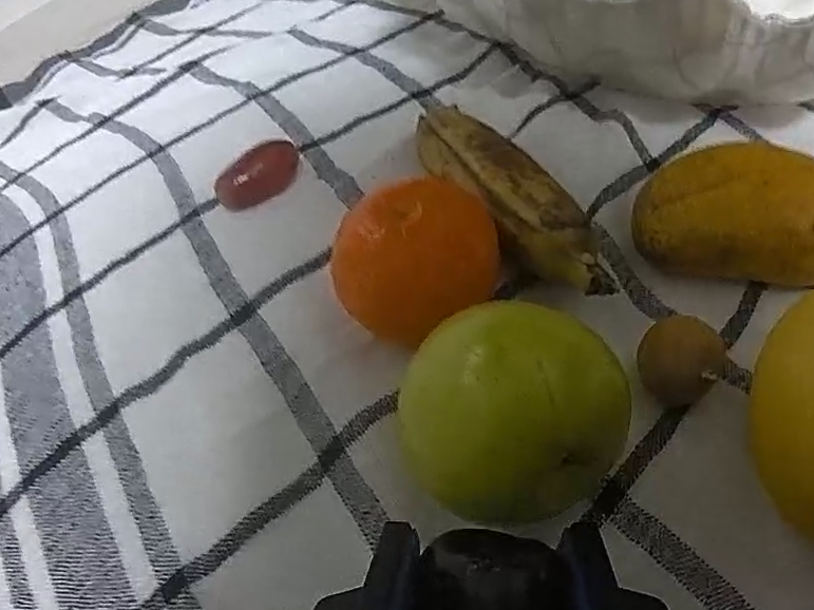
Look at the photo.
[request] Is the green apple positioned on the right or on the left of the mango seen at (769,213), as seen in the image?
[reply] Left
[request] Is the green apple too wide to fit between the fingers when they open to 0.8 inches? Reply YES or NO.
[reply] YES
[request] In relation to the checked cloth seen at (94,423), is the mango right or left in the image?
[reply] Right
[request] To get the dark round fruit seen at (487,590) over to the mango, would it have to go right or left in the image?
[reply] Right
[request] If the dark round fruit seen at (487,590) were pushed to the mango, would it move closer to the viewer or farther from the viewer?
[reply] Farther
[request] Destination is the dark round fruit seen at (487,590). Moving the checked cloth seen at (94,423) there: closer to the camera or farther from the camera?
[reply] Closer
